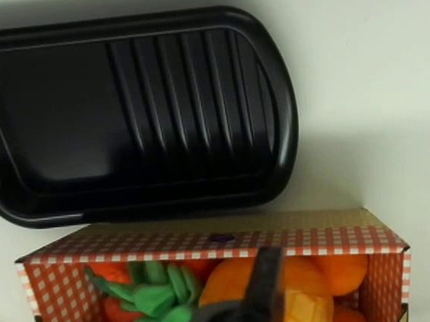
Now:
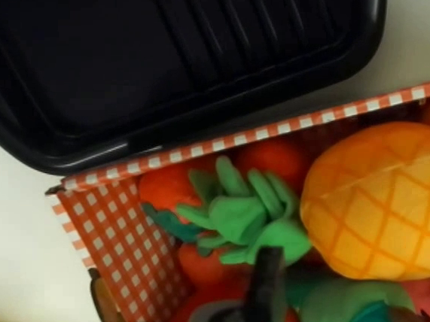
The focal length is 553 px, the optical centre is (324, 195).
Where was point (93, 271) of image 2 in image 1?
[37, 317]
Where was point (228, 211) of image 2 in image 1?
[147, 295]
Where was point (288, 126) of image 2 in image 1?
[199, 254]
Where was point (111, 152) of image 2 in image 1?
[68, 217]
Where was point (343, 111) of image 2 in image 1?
[238, 254]
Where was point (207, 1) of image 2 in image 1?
[165, 126]
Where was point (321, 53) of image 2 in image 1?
[243, 179]
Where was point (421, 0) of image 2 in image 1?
[322, 159]
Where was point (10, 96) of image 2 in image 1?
out of view
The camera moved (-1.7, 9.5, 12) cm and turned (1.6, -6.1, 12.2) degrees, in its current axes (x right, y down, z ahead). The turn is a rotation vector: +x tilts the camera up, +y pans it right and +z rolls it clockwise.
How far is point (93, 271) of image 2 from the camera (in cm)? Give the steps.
Same point in image 1: (37, 317)
Lens distortion: small
With the camera's turn undone = (37, 317) rotated by (-1.6, 6.1, -12.2) degrees = (138, 377)
Shift in y = 377 - 271 = 106 px
Pixels from centre = 377 - 195 = 182 px
Depth = (focal length * move down - pixels from centre * move ahead) / shift = (553 * 9.5 - 182 * 12) / 106 = (5253.5 - 2184) / 106 = 3069.5 / 106 = 29.0 cm
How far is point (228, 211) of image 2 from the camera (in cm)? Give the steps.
Same point in image 1: (147, 295)
Lens distortion: small
With the camera's turn undone = (147, 295) rotated by (-1.6, 6.1, -12.2) degrees = (235, 337)
Shift in y = 337 - 211 = 126 px
Pixels from centre = 337 - 195 = 142 px
Depth = (focal length * move down - pixels from centre * move ahead) / shift = (553 * 9.5 - 142 * 12) / 126 = (5253.5 - 1704) / 126 = 3549.5 / 126 = 28.2 cm
